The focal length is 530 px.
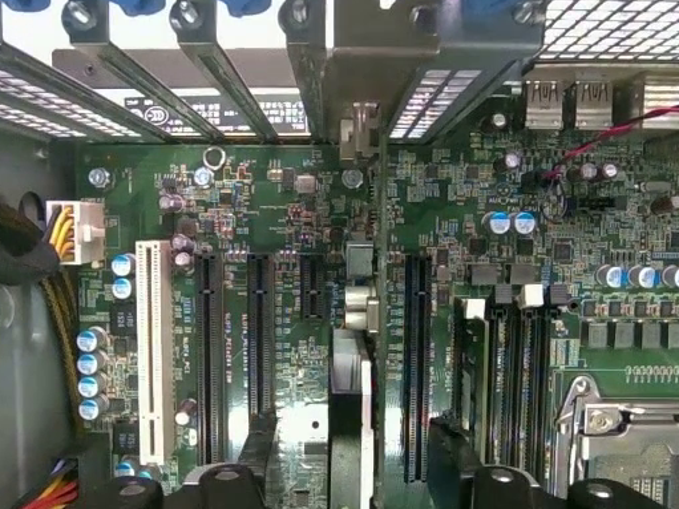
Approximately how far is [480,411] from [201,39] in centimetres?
17.0

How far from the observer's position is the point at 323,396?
20.9 centimetres

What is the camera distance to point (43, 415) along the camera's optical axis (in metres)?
0.193

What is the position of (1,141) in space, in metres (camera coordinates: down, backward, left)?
(-0.037, -0.171, 0.112)

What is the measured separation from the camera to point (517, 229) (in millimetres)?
198

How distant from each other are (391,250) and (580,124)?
82mm

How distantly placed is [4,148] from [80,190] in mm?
36

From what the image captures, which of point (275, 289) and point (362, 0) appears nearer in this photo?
point (362, 0)

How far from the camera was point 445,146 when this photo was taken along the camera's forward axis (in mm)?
205

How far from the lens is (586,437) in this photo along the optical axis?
20.7 centimetres

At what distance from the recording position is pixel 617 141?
20.4cm

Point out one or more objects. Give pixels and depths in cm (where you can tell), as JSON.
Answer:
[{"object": "gpu", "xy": [351, 460]}, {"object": "motherboard", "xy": [292, 219], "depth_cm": 20.6}]

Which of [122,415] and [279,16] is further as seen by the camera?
[122,415]

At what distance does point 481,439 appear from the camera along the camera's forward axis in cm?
20.7

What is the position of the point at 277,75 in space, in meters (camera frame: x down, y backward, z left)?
(-0.042, -0.122, 0.015)

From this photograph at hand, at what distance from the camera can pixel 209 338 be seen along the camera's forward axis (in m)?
0.206

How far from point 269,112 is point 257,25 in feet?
0.201
